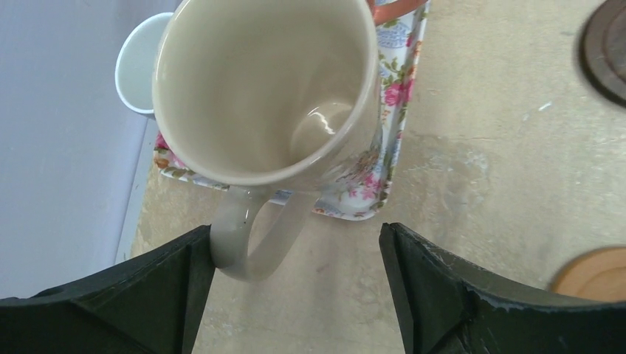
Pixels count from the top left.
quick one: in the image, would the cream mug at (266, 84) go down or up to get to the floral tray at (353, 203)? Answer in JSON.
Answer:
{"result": "down"}
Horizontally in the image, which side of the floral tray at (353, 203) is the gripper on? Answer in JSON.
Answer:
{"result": "left"}
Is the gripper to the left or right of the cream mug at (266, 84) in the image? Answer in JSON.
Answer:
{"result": "right"}
